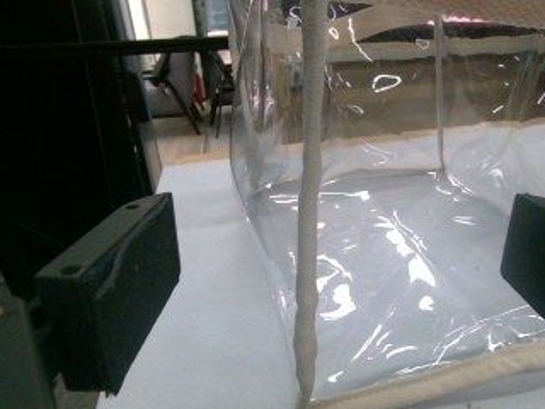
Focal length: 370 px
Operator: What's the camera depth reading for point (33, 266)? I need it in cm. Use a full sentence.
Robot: From the lens, point (33, 266) is about 95 cm away.
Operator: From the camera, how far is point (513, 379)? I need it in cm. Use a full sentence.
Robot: The scene depth at point (513, 379) is 15 cm.
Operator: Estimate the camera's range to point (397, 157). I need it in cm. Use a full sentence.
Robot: Measured from the camera, point (397, 157) is 42 cm away.
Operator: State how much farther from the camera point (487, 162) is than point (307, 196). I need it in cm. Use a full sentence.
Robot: The depth gap between point (307, 196) and the farther point (487, 162) is 28 cm.
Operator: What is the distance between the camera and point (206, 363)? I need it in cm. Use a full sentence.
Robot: Point (206, 363) lies at roughly 19 cm from the camera.
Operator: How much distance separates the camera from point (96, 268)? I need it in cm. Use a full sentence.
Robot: The scene depth at point (96, 268) is 7 cm.
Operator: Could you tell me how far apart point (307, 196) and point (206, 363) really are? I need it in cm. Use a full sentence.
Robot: distance from point (307, 196) to point (206, 363) is roughly 11 cm
